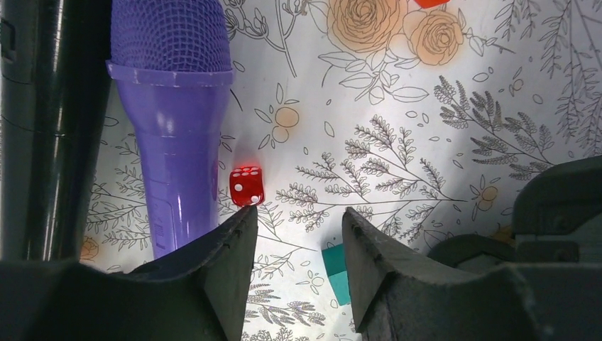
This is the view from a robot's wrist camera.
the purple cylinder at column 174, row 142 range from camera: 12.4 cm
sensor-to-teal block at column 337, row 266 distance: 18.5 cm
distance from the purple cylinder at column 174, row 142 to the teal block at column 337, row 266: 11.8 cm
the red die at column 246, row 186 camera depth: 16.2 cm
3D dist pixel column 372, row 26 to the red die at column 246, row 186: 10.4 cm
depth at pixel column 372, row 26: 15.3 cm
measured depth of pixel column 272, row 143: 17.0 cm
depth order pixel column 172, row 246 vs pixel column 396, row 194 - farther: Pixel column 396, row 194
